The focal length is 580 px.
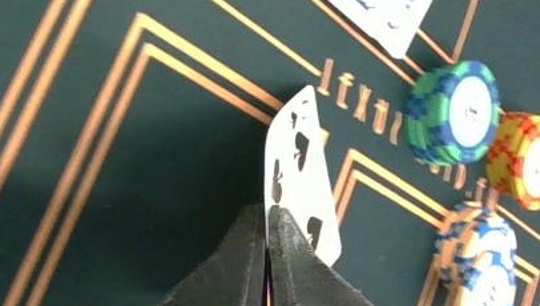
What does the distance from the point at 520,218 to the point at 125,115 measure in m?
0.220

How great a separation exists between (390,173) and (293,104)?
66 millimetres

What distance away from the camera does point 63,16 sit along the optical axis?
0.454 feet

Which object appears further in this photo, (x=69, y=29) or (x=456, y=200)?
(x=456, y=200)

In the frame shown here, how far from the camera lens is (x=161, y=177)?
0.160 meters

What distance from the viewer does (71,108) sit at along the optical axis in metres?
0.142

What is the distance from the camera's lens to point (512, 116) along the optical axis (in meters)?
0.265

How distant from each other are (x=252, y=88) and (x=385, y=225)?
0.274 feet

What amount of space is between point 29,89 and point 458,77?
0.151 m

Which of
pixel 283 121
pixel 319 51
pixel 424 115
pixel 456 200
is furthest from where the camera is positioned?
pixel 456 200

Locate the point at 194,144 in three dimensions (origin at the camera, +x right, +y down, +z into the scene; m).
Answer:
(-0.021, -0.002, 0.165)

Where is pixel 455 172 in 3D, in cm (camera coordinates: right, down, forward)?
(8.0, 0.8, 25.0)

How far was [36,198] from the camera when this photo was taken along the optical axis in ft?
0.455

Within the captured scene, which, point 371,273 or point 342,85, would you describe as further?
point 371,273

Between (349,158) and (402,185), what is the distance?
3.4 centimetres

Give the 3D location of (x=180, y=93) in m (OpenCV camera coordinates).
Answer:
(-0.025, -0.016, 0.161)

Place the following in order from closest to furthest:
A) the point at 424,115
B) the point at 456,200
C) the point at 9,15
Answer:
1. the point at 9,15
2. the point at 424,115
3. the point at 456,200

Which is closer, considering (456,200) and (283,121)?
(283,121)

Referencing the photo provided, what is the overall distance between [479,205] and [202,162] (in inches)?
5.68

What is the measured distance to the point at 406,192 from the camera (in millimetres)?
229

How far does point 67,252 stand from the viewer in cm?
14.5

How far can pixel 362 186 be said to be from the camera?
0.698 ft

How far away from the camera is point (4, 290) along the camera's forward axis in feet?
0.448
